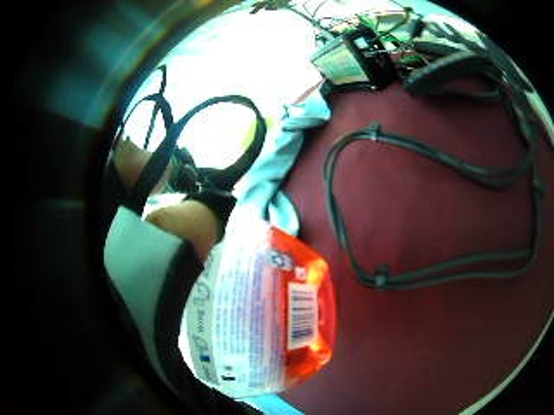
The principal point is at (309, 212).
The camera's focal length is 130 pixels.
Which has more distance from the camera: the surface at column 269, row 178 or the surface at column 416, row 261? The surface at column 269, row 178
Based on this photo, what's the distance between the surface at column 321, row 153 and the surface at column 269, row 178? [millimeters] 90 millimeters
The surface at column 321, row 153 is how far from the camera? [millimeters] 172 millimeters
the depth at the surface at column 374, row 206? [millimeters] 99 millimeters
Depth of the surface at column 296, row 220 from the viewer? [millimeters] 152 millimeters
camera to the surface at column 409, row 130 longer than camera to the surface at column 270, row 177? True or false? False
